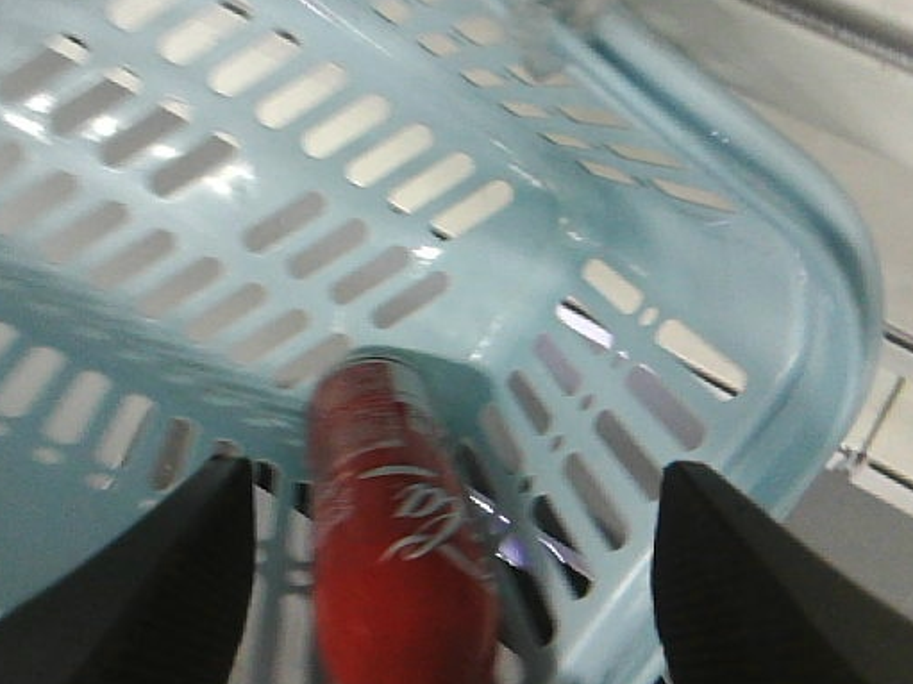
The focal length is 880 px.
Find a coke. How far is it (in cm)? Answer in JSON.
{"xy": [402, 577], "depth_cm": 22.2}
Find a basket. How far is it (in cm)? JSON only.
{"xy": [217, 149], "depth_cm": 33.6}
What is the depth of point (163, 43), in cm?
32.1
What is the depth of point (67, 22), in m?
0.317
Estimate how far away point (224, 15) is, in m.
0.318
